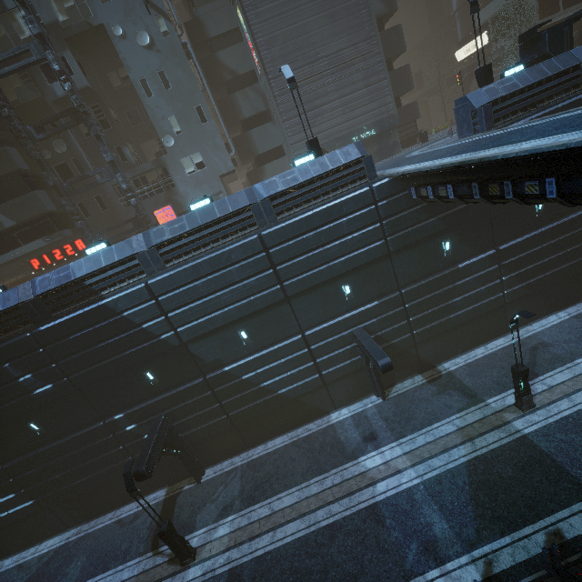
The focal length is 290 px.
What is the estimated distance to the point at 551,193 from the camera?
25.5 feet

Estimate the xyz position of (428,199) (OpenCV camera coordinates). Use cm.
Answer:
(647, -429, 1366)

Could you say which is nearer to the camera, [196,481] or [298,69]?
[196,481]

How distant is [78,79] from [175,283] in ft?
63.5

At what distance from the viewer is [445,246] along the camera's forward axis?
16.0 meters

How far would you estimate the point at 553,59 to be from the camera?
1479 cm

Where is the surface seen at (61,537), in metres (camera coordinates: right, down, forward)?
(-13.89, 14.94, 17.61)

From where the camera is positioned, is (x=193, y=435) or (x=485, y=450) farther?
(x=193, y=435)

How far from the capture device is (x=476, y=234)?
16172mm

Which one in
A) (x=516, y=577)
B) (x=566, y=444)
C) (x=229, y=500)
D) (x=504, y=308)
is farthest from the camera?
(x=504, y=308)

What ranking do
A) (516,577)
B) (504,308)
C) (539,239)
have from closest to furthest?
(516,577) < (539,239) < (504,308)

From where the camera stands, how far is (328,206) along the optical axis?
14.3m

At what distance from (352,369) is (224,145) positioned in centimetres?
2020

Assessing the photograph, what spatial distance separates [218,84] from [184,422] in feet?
84.3

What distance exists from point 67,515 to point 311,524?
50.9 ft

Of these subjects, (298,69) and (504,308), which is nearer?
(504,308)

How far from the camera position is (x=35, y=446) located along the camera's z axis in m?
16.0

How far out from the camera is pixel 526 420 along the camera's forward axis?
44.0 ft

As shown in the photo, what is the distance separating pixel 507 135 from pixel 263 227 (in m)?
10.5

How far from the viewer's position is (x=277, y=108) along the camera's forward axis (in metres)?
22.5

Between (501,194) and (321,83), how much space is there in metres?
18.8

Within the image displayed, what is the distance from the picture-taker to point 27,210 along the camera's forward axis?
20703mm

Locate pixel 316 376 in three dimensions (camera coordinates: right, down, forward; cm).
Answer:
(153, 506, 1714)
